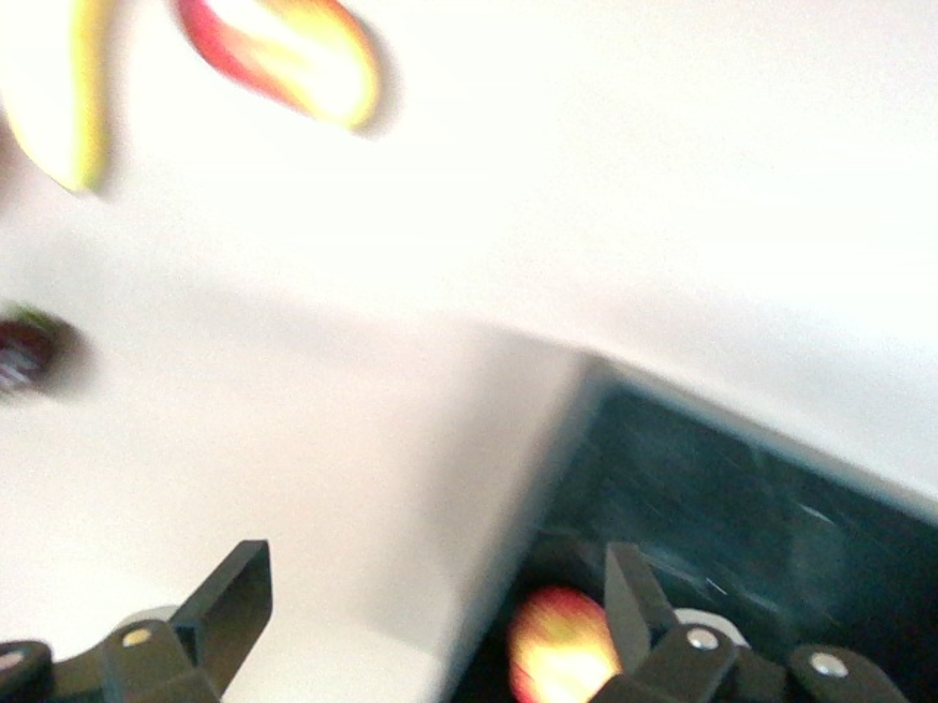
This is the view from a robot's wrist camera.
how far is the banana seen at (x=53, y=98) in front of gripper along the direction its pointing
I need it in centimetres.
=> 21.1
To get the tool pointing straight at the banana seen at (x=53, y=98), which way do I go and by how much (centimetres)?
=> left: 25.6 and up: 20.9
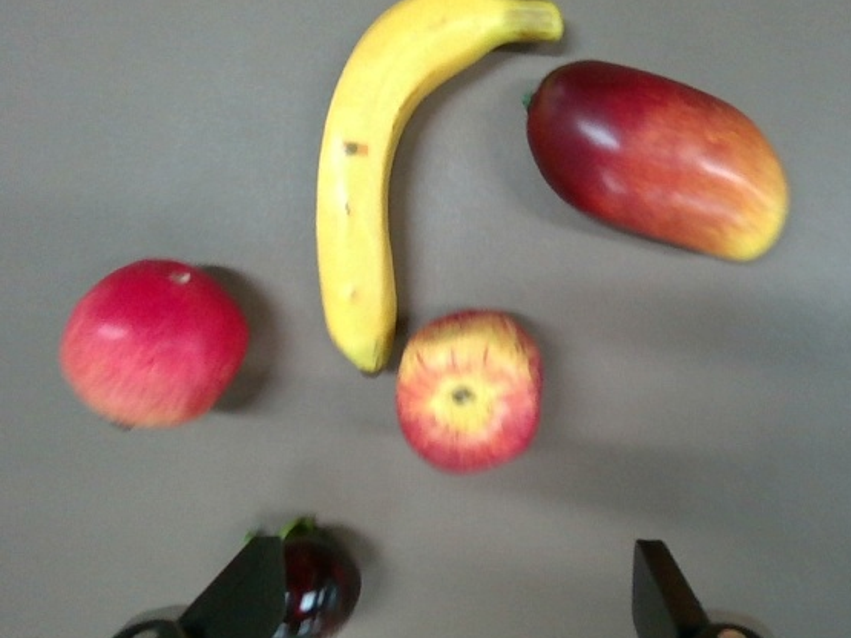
how far is the banana seen at (x=445, y=26) in front of gripper along the direction its pointing
I need it in centimetres.
=> 11.4
To get the tool pointing straight at the banana seen at (x=445, y=26), which way do I go and by how much (centimetres)?
=> left: 1.2 and up: 19.4
